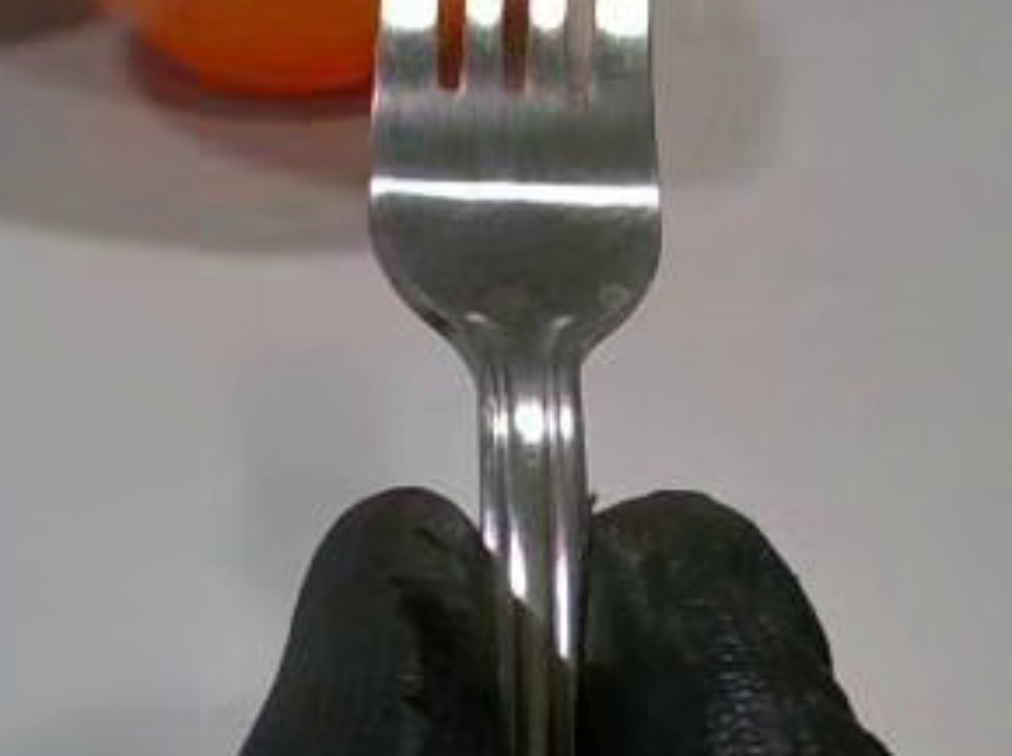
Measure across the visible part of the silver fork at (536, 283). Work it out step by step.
True span ≈ 2.1 cm
Edge pixels: (393, 283), (649, 283)
Apparent span = 649 - 393 = 256 px
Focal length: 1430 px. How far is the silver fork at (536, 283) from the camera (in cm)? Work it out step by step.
Depth = focal length · true span / apparent span = 1430 · 2.1 / 256 = 11.7 cm
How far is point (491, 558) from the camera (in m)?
0.092
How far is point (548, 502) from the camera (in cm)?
10.0
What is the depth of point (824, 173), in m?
0.353
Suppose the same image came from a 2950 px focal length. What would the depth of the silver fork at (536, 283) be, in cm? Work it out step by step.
Depth = focal length · true span / apparent span = 2950 · 2.1 / 256 = 24.2 cm
